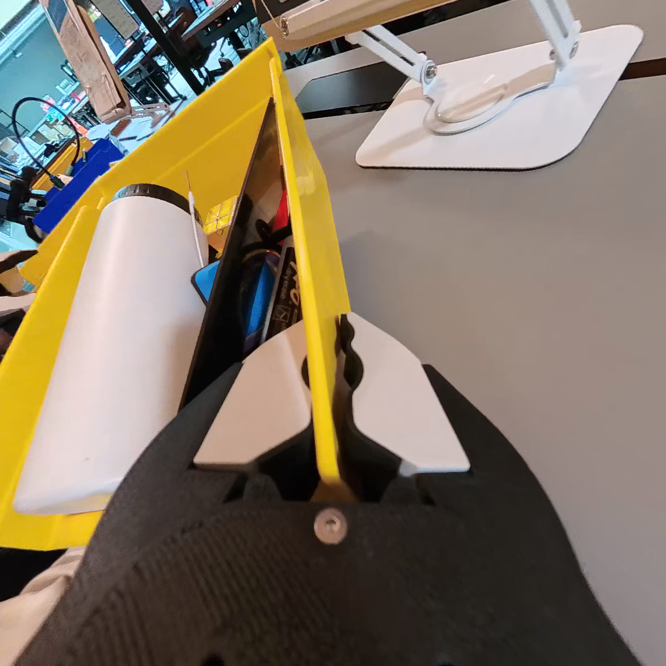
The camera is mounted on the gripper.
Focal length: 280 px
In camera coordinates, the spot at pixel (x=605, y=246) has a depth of 180 mm.
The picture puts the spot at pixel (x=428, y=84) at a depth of 329 mm.
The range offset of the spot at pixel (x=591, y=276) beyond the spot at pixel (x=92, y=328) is 33 mm.
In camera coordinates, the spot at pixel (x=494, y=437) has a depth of 72 mm.
